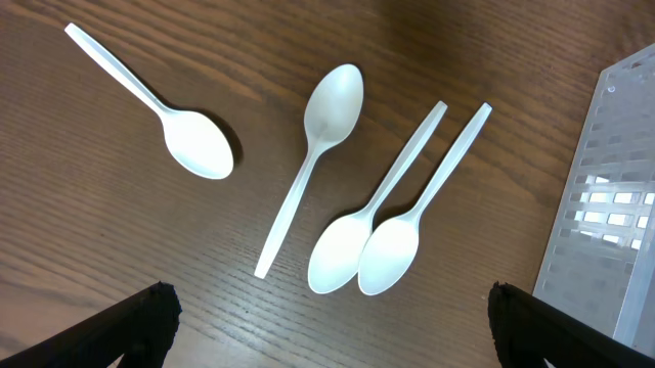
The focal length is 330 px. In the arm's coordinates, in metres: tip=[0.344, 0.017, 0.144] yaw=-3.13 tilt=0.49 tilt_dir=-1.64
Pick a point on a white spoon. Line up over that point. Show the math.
White spoon: pixel (392, 245)
Spot straight below the gripper: (319, 238)
Offset right in the picture ~ 0.052 m
Offset up in the picture ~ -0.005 m
Picture right, in the arm's axes = (cos(yaw), sin(yaw)) = (cos(-3.13), sin(-3.13)) = (-1.000, -0.012)
Picture up, in the arm's axes = (-sin(yaw), cos(yaw)) = (0.012, -1.000)
Move = offset right * picture right + offset up * picture up = 0.052 * (-1.000, -0.012) + (-0.005) * (0.012, -1.000) = (-0.052, 0.004) m
Target = tip + move = (0.344, 0.017) + (-0.052, 0.004) = (0.292, 0.021) m
Distance to move = sqrt((-0.052)**2 + 0.004**2) = 0.052 m
Lined up already (within 0.02 m)? 0.052 >= 0.02, so no
